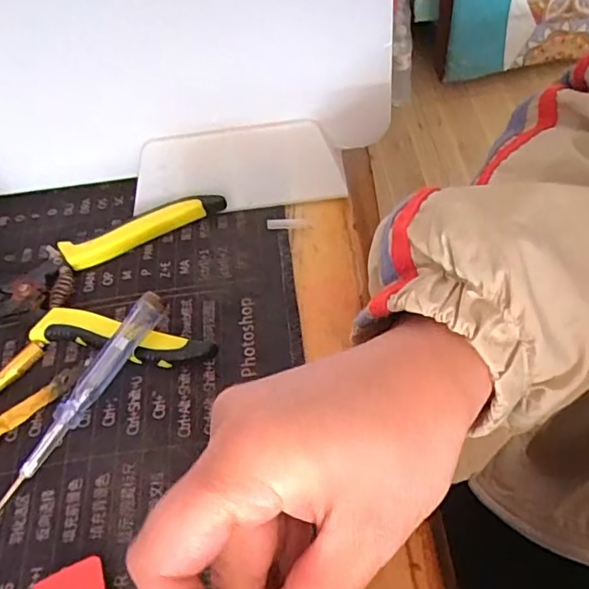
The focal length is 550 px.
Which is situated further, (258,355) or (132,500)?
(258,355)

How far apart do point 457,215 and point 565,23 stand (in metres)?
1.530

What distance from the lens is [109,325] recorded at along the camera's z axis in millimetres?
293

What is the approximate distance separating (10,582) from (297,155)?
26.3 cm

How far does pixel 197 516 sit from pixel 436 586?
4.82 inches

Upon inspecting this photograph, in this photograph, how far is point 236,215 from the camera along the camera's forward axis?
35.1 cm

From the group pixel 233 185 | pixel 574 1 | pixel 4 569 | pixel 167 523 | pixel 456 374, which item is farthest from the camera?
pixel 574 1

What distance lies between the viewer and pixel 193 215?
0.342 meters

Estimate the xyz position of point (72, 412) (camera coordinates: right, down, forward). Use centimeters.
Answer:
(-10.6, 5.6, 26.3)

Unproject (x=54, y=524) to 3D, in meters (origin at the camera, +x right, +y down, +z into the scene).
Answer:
(-0.107, 0.102, 0.245)

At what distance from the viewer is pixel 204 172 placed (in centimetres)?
34.3

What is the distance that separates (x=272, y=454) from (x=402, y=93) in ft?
4.904

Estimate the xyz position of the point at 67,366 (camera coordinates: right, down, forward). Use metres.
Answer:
(-0.120, 0.038, 0.293)

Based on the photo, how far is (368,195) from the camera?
1.206ft

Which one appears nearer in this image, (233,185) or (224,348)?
(224,348)

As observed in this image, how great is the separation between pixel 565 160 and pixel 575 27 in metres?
1.480

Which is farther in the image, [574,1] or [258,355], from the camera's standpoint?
[574,1]

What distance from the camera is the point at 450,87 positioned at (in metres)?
1.534

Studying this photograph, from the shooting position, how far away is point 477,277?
198 millimetres

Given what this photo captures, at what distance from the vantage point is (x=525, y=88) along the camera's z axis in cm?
150.5

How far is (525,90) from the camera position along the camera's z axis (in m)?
1.498

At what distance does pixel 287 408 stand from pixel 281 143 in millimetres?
213

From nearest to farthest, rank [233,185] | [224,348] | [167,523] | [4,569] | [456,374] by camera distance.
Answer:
[167,523] < [456,374] < [4,569] < [224,348] < [233,185]
